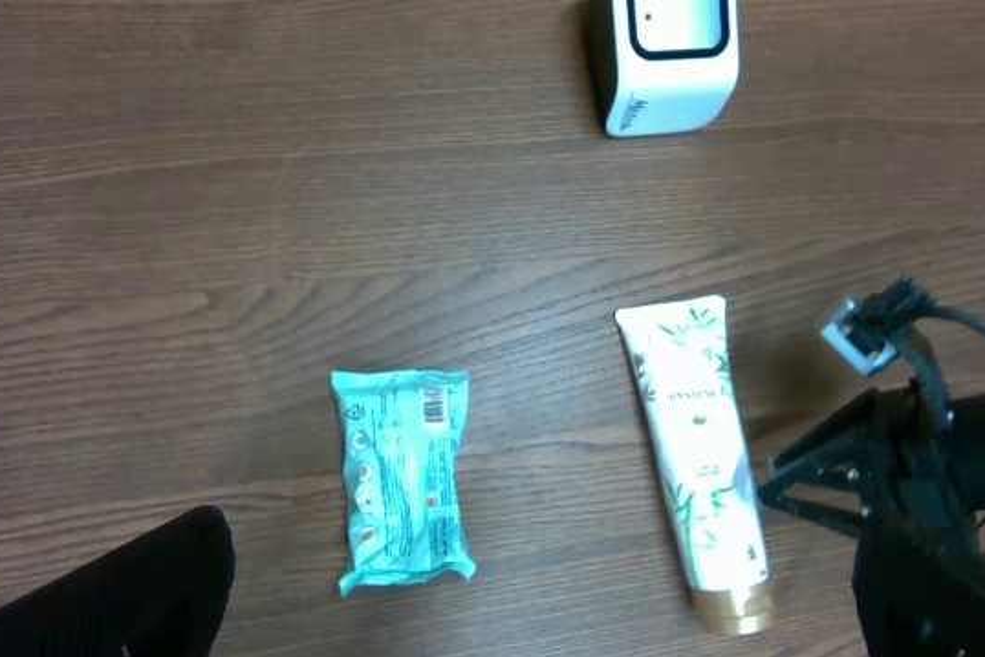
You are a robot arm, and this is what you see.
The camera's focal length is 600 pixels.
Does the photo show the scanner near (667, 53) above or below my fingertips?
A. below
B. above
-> B. above
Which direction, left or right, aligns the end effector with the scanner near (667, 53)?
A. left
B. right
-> B. right
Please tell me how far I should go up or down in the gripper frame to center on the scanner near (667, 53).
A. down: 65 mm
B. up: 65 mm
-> B. up: 65 mm
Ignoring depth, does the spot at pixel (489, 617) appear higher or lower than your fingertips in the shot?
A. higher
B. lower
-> B. lower
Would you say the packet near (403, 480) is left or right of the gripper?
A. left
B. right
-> A. left
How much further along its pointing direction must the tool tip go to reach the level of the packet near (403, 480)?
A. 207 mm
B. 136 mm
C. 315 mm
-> A. 207 mm
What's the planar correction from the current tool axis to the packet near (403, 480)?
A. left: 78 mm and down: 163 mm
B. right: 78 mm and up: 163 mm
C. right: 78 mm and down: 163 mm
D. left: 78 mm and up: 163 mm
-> A. left: 78 mm and down: 163 mm
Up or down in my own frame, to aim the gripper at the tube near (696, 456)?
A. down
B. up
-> A. down
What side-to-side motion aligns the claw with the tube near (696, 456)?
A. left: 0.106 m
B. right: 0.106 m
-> B. right: 0.106 m
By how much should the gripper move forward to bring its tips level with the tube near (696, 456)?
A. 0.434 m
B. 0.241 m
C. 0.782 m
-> B. 0.241 m
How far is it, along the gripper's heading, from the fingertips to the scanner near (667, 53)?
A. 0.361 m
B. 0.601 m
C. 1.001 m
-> A. 0.361 m
